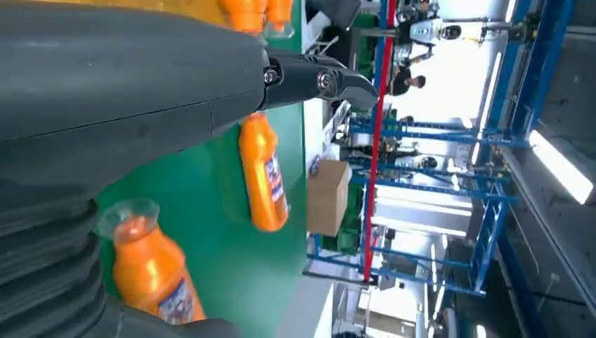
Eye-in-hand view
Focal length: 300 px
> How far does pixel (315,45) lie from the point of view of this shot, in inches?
Estimated at 36.8 inches.
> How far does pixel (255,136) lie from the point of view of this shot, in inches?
Estimated at 21.7 inches.
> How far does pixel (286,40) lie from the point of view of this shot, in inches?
Estimated at 29.0 inches.
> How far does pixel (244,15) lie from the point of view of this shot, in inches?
Estimated at 19.1 inches.
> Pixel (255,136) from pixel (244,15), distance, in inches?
Around 7.9 inches, point to point.
